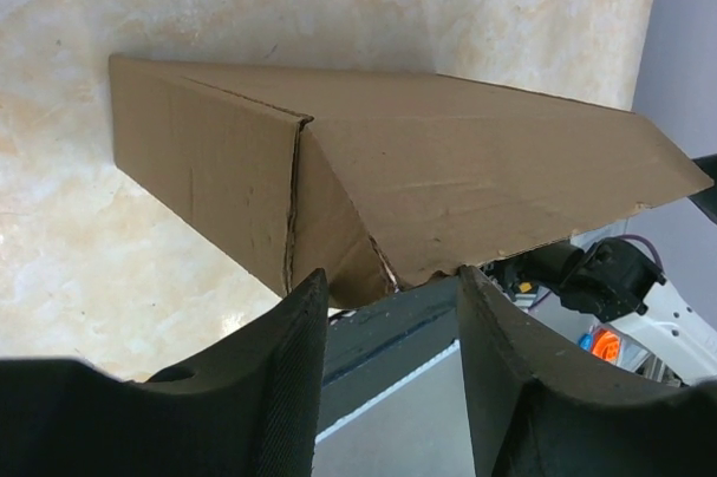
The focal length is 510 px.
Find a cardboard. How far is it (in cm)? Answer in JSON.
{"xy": [385, 177], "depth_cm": 15.3}
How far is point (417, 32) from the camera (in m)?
0.41
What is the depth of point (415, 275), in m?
0.14
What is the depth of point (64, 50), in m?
0.26
